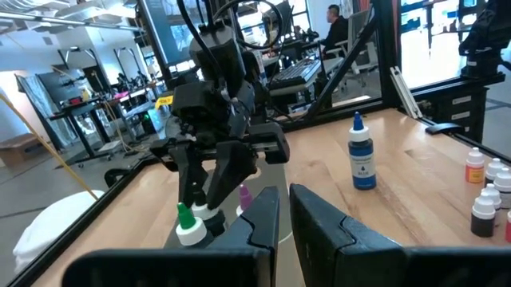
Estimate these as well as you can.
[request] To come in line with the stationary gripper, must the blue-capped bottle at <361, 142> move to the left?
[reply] yes
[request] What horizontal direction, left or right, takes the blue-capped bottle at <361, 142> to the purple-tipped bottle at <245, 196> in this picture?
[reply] left
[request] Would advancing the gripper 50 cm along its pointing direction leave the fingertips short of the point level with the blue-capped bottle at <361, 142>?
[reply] no
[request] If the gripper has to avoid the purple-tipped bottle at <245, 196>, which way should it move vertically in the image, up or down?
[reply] up
